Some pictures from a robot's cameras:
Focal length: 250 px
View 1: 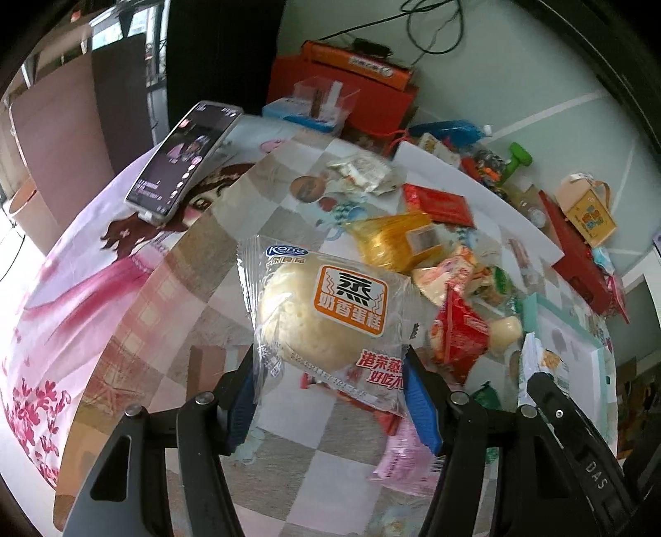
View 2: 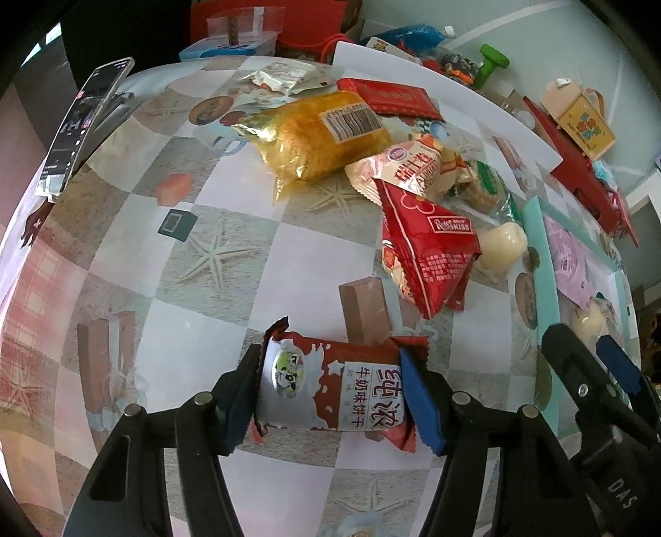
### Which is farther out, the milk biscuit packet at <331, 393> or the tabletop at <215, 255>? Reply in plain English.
The tabletop, I'd say.

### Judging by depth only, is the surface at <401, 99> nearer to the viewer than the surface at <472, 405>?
Nope.

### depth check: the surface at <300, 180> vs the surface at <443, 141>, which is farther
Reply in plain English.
The surface at <443, 141>.

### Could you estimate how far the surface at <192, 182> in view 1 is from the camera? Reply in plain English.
It's roughly 22 centimetres from the lens.

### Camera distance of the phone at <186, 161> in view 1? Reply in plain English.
About 22 centimetres from the camera.

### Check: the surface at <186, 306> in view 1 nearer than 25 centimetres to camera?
Yep.

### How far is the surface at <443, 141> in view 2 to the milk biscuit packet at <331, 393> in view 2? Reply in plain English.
It's about 25 centimetres.

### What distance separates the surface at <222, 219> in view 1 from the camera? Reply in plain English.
Its depth is about 21 centimetres.

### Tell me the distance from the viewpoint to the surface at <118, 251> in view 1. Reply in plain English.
Looks like 19 centimetres.

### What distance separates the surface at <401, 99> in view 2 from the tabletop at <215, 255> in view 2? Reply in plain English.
About 24 centimetres apart.

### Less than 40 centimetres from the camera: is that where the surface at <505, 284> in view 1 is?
Yep.

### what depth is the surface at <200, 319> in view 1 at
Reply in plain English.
18 centimetres or so.

